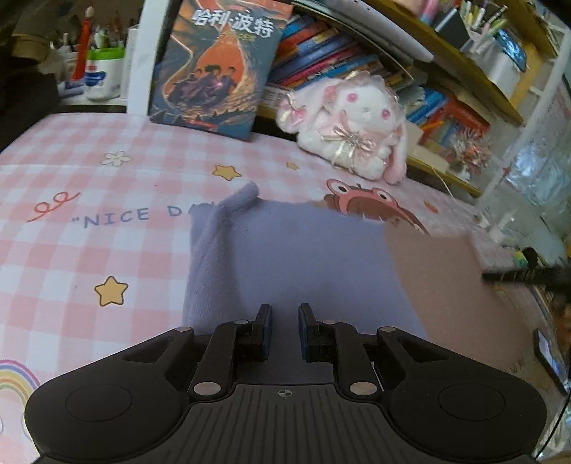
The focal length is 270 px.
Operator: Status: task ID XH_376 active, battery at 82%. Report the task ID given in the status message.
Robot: XH_376
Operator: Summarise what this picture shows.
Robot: A black gripper is over a crumpled lavender and brownish cloth on a pink patterned sheet, with a plush toy and shelves of books behind.
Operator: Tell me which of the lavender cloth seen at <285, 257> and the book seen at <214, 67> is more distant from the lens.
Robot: Looks like the book.
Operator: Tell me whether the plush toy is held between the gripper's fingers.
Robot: No, the plush toy is lying at the back of the sheet.
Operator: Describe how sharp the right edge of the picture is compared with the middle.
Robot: Blurrier than the middle
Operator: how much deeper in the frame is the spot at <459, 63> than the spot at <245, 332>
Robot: 28.5 cm behind.
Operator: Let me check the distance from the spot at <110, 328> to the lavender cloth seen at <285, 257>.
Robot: Looks like 14.0 cm.
